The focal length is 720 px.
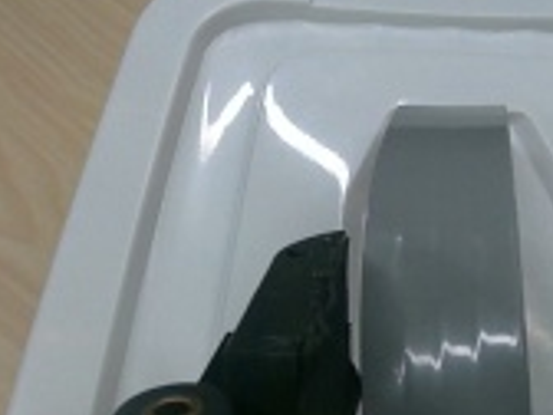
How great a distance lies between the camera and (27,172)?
0.349 metres

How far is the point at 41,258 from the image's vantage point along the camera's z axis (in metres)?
0.322

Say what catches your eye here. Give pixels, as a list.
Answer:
- grey arched handle (449,255)

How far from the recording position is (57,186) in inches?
13.49

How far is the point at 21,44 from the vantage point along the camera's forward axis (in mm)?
397

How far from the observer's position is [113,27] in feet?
1.303

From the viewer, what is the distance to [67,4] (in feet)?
1.349

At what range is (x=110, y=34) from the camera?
1.296 feet
